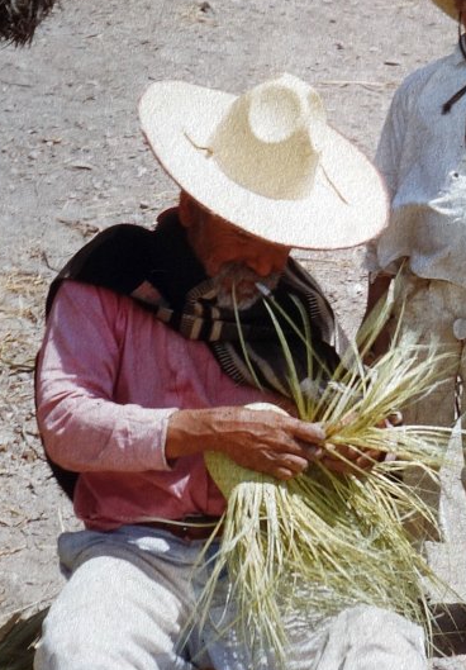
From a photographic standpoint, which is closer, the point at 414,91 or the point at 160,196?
the point at 414,91

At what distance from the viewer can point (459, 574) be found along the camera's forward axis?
3319mm

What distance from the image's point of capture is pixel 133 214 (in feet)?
15.0

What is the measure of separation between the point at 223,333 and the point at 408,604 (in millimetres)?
680

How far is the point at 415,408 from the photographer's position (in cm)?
280

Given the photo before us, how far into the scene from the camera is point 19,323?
14.0 ft

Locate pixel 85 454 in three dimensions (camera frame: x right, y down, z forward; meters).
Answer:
(-0.28, 0.23, 2.17)

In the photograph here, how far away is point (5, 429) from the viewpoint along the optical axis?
3879 mm

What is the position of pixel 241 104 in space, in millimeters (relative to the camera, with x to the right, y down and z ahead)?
(17, -473, 2292)

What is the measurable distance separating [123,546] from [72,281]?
55 cm

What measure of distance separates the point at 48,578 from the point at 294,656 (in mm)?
1230

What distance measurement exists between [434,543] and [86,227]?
232 centimetres

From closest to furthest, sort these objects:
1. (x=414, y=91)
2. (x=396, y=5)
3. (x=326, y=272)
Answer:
(x=414, y=91)
(x=326, y=272)
(x=396, y=5)

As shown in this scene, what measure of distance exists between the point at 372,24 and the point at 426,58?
1.35ft

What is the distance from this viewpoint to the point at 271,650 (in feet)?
7.05

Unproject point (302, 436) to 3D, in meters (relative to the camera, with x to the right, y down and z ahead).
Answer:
(0.13, 0.20, 2.17)

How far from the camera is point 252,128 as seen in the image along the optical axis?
88.6 inches

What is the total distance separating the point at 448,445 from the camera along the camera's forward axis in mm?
2510

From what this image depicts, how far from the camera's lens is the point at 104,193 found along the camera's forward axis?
4676mm

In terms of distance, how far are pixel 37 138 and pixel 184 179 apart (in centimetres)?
287

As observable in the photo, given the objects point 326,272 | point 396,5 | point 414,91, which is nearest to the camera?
point 414,91

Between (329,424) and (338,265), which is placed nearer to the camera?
(329,424)

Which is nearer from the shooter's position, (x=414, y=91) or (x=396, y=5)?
(x=414, y=91)
